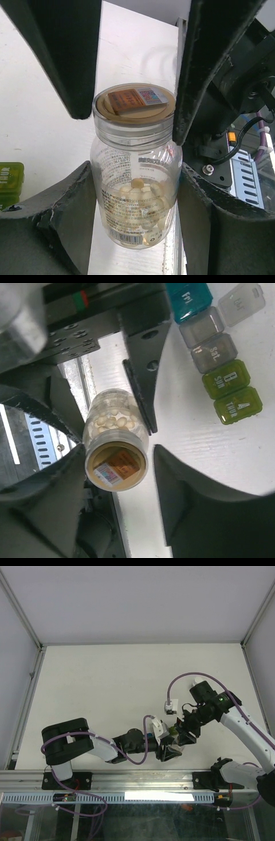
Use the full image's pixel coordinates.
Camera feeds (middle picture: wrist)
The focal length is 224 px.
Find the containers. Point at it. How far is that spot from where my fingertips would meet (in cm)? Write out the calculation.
Where the fingertips would meet: pixel (120, 448), depth ≈ 14.9 cm
Containers: pixel (221, 369), depth ≈ 21.9 cm
Ahead = object depth - fingertip depth = 21.9 - 14.9 = 7.0 cm
Right of the fingertips ≈ 10.0 cm
Down from the fingertips ≈ -7.0 cm
Total distance = sqrt(ahead^2 + right^2 + down^2) = sqrt(7.0^2 + 10.0^2 + (-7.0)^2) = 14.1 cm
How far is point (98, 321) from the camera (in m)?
0.098
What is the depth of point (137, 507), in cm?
31.4
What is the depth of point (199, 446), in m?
0.268
